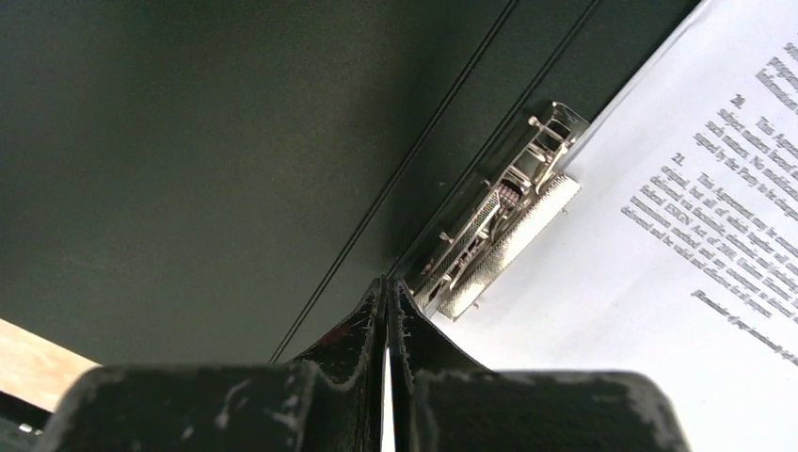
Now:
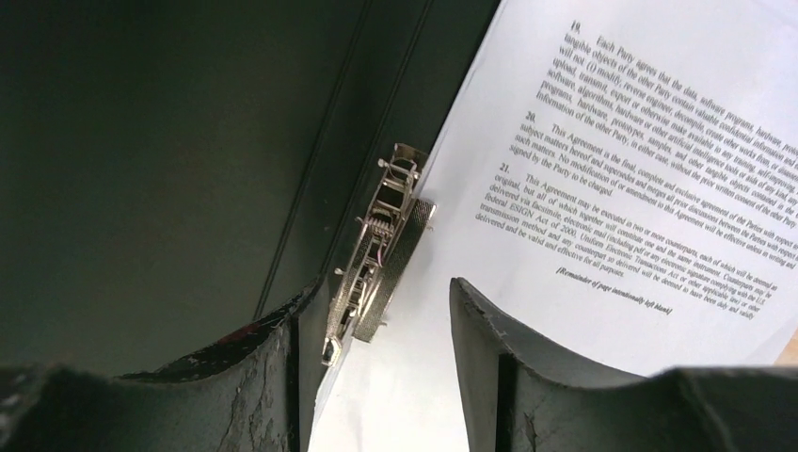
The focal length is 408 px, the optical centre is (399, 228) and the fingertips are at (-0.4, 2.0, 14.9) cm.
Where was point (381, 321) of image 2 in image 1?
[474, 301]
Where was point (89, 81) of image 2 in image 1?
out of view
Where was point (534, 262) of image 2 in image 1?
[670, 277]
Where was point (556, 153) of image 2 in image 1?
[750, 155]
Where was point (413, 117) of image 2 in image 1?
[584, 73]
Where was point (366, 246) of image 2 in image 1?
[484, 216]
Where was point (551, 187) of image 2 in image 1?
[726, 195]
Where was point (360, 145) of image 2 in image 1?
[513, 93]
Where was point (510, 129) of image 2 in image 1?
[704, 112]
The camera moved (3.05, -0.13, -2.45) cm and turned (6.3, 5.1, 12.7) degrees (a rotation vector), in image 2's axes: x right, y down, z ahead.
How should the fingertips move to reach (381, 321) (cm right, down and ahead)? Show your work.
Match in image 1: (474, 301)
Lens distortion: small
Corrected for the turn = (474, 301) rotated by (-6.3, -5.1, -12.7) degrees = (458, 332)
Parallax in x = 458 - 381 = 77 px
Pixels from centre = 458 - 399 = 59 px
Depth = (focal length × move right - pixels from centre × move ahead) / parallax = (408 × 3.05 - 59 × (-2.45)) / 77 = (1244.4 - (-144.55)) / 77 = 1388.95 / 77 = 18.0 cm
Right of the camera = (x - centre x) × depth / focal length = (381 - 399) × 18.0 / 408 = -0.8 cm
Down from the camera = (y - centre y) × depth / focal length = (321 - 228) × 18.0 / 408 = 4.1 cm
From the fingertips = (right, down, depth) - fingertips = (-0.8, 4.1, 18.0) - (-0.4, 2.0, 14.9) = (-0.4, 2.1, 3.1) cm
Is that point where the fingertips would close? no
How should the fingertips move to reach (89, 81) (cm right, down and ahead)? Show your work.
Match in image 1: out of view, so can't triangulate
Depth ≈ 14.0 cm
Right of the camera ≈ -10.8 cm
Down from the camera ≈ -5.1 cm
From the fingertips = (right, down, depth) - fingertips = (-10.8, -5.1, 14.0) - (-0.4, 2.0, 14.9) = (-10.4, -7.1, -0.9) cm
Is that point where the fingertips would close? no
